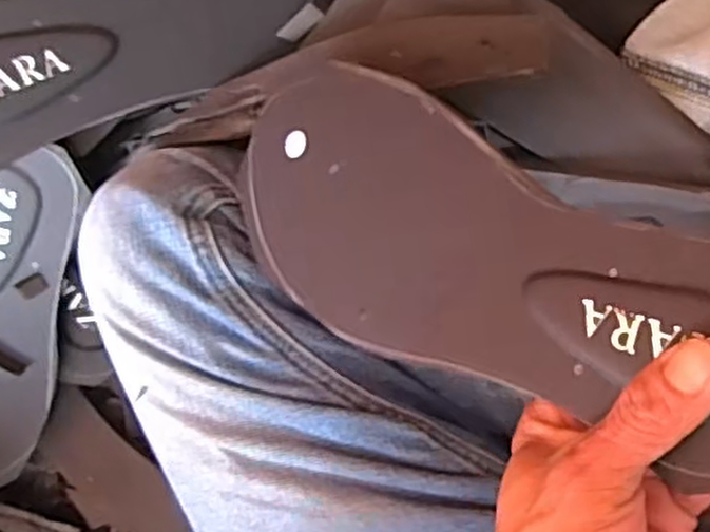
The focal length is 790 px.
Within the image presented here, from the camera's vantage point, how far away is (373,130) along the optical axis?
33.0 centimetres

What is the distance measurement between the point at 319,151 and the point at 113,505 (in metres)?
0.307

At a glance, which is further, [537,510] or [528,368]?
[528,368]

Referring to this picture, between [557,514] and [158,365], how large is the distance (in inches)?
8.34

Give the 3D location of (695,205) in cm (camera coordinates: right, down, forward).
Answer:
(16.1, -2.9, 36.1)

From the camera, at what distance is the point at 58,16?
0.384m

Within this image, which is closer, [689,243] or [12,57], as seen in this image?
[689,243]

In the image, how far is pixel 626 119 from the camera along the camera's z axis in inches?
14.79

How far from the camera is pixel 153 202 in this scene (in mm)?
370

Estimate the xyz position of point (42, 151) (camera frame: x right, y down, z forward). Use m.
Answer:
(-0.156, -0.057, 0.410)

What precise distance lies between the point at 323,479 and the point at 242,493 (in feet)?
0.136

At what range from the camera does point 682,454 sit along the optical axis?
0.239 metres

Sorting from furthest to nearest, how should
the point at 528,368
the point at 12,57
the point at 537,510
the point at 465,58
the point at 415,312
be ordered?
the point at 12,57
the point at 465,58
the point at 415,312
the point at 528,368
the point at 537,510

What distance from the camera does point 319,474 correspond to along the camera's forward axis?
0.375m

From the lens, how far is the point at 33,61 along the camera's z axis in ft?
1.265

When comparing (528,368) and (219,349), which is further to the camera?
(219,349)

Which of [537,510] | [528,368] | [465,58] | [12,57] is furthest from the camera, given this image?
[12,57]

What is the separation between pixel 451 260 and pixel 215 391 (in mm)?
139

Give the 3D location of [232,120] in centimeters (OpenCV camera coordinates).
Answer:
(-5.9, -7.1, 39.1)

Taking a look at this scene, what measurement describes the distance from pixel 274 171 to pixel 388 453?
0.142m

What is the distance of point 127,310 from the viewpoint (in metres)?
0.377

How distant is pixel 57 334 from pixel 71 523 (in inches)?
5.67

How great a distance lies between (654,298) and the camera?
0.821 feet
